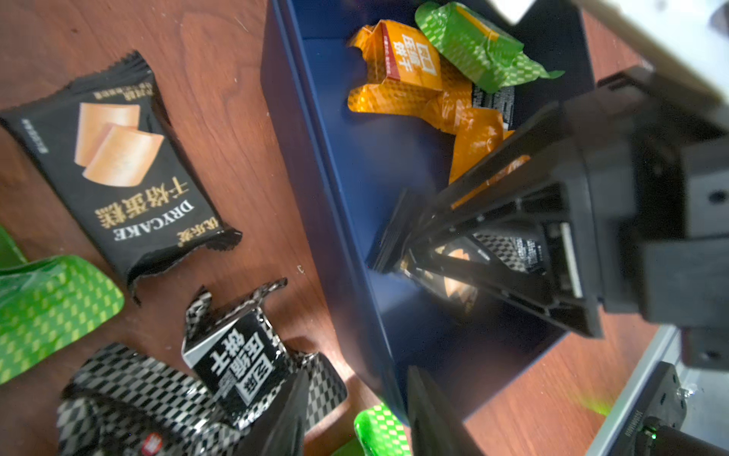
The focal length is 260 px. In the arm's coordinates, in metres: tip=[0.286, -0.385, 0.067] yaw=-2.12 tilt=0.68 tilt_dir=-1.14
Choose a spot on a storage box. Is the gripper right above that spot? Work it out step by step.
Storage box: pixel (353, 157)
Where the gripper would land: (321, 338)
Offset right in the image ~ 0.018 m
Offset up in the image ~ 0.098 m
Image right, in the arm's axes = (cos(yaw), sin(yaw)) = (cos(-2.12), sin(-2.12)) = (-0.522, -0.853)
Image up, in the arm's axes = (-sin(yaw), cos(yaw)) = (0.853, -0.522)
Move = offset right * image right + offset up * image up = 0.018 * (-0.522, -0.853) + 0.098 * (0.853, -0.522) = (0.074, -0.067) m
Goal = tip + move = (0.286, -0.385) + (0.074, -0.067) = (0.360, -0.452) m
Distance to move = sqrt(0.074**2 + (-0.067)**2) = 0.100 m
Lined up (within 0.02 m)? 0.100 >= 0.02, so no
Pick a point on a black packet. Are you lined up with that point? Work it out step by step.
Black packet: pixel (97, 138)
Where the gripper would land: (321, 338)
Offset right in the image ~ -0.092 m
Offset up in the image ~ 0.085 m
Image right, in the arm's axes = (cos(yaw), sin(yaw)) = (cos(-2.12), sin(-2.12)) = (-0.522, -0.853)
Image up, in the arm's axes = (-sin(yaw), cos(yaw)) = (0.853, -0.522)
Move = offset right * image right + offset up * image up = -0.092 * (-0.522, -0.853) + 0.085 * (0.853, -0.522) = (0.121, 0.034) m
Goal = tip + move = (0.286, -0.385) + (0.121, 0.034) = (0.407, -0.351) m
Distance to move = sqrt(0.121**2 + 0.034**2) = 0.126 m
Lined up (within 0.02 m)? 0.126 >= 0.02, so no
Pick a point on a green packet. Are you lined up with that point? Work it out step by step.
Green packet: pixel (479, 48)
Where the gripper would land: (321, 338)
Offset right in the image ~ 0.079 m
Offset up in the image ~ 0.151 m
Image right, in the arm's axes = (cos(yaw), sin(yaw)) = (cos(-2.12), sin(-2.12)) = (-0.522, -0.853)
Image up, in the arm's axes = (-sin(yaw), cos(yaw)) = (0.853, -0.522)
Move = offset right * image right + offset up * image up = 0.079 * (-0.522, -0.853) + 0.151 * (0.853, -0.522) = (0.088, -0.146) m
Goal = tip + move = (0.286, -0.385) + (0.088, -0.146) = (0.374, -0.531) m
Distance to move = sqrt(0.088**2 + (-0.146)**2) = 0.170 m
Lined up (within 0.02 m)? 0.170 >= 0.02, so no
